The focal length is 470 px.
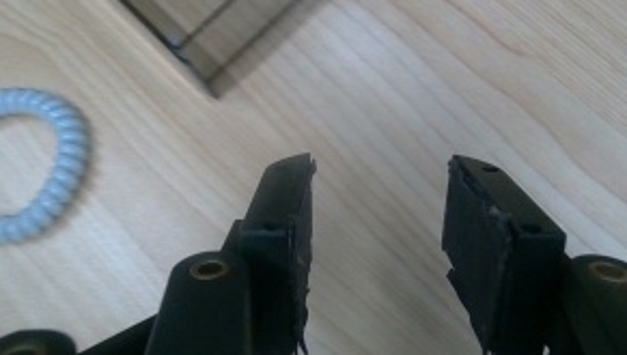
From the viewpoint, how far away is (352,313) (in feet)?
0.49

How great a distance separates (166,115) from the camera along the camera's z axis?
0.17 metres

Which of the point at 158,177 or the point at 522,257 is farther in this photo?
the point at 158,177

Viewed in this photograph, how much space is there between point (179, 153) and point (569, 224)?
0.436ft

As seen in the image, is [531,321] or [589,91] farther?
[589,91]

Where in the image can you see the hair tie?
(5, 166)

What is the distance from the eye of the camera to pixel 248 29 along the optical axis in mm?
170

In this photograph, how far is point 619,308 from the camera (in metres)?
0.06

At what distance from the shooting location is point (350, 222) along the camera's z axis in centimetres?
15.4

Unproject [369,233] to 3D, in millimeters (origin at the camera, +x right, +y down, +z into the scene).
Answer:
(19, 18, 153)

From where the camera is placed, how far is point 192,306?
2.51 inches

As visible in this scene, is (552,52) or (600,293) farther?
(552,52)

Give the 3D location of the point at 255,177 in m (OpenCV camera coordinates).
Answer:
(-0.019, 0.000, 0.159)

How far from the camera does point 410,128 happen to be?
16.0cm

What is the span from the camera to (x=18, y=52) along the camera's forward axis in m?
0.17

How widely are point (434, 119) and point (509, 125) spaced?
0.03 meters

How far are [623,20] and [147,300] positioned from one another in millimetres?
193

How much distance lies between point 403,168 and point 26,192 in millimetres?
127
